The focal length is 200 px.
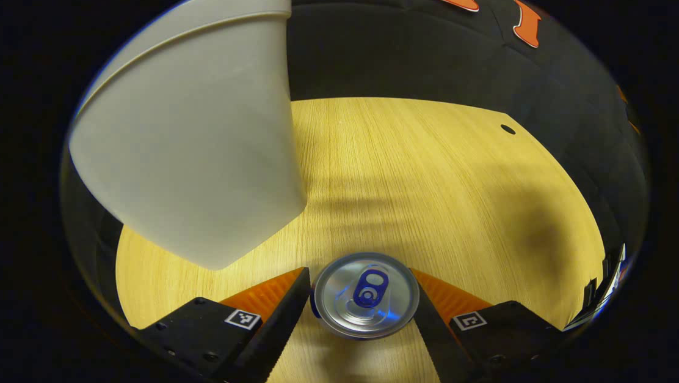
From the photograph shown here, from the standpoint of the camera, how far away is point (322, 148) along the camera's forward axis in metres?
0.309

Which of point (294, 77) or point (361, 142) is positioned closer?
point (361, 142)

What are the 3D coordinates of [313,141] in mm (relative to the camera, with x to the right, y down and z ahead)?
(-46, -98, 324)

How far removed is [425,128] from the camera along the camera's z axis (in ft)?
1.122

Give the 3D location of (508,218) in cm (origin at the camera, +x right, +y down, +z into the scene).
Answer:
(24.6, 4.6, 20.3)

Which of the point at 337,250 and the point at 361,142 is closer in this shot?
the point at 337,250

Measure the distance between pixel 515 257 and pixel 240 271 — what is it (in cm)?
34.6

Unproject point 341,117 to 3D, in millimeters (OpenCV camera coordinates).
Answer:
(2, -172, 373)

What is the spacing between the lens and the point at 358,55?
1.053ft

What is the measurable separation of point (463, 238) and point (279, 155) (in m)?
0.226

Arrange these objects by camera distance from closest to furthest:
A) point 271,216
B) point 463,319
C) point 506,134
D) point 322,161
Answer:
point 463,319 < point 271,216 < point 322,161 < point 506,134

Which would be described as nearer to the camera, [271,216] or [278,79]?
[278,79]

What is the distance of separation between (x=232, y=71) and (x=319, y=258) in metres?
0.203

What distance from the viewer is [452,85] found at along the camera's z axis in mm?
378

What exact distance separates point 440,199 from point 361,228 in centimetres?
11.6

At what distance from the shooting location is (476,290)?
0.496 feet

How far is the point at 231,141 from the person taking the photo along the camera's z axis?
4.78 inches

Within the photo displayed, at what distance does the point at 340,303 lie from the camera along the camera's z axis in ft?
0.334

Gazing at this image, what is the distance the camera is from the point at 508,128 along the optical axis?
14.24 inches

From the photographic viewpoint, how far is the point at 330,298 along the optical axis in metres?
0.105

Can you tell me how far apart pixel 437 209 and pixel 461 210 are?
3.7 cm

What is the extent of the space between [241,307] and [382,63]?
0.496 meters

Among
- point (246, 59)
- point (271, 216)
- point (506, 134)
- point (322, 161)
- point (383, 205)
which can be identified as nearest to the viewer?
point (246, 59)
